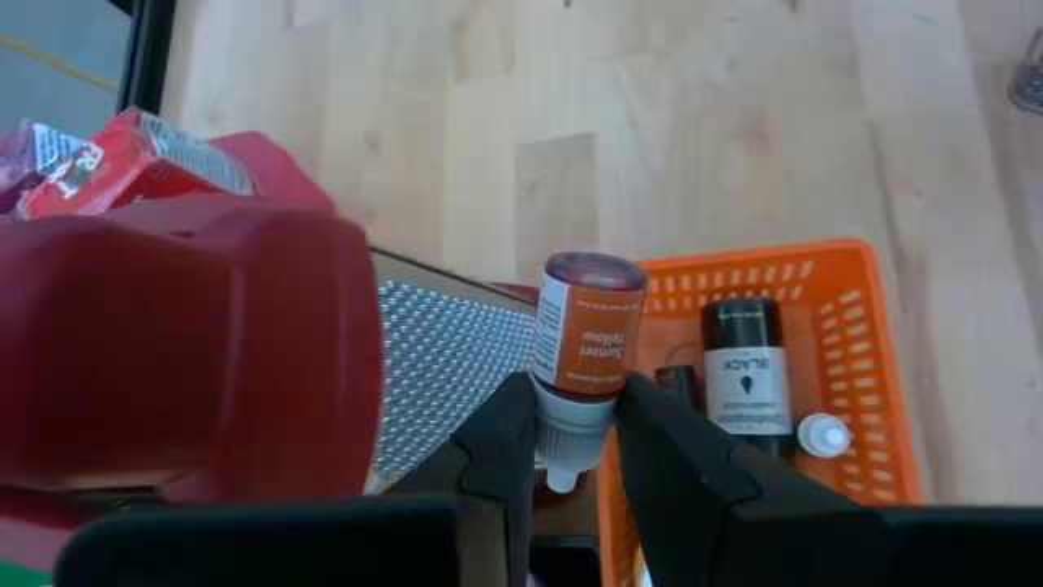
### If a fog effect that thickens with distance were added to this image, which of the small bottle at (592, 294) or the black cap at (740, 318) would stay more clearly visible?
The small bottle

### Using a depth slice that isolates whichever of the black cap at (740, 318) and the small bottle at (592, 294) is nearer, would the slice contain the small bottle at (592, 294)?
Yes

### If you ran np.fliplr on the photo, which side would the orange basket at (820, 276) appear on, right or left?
Left

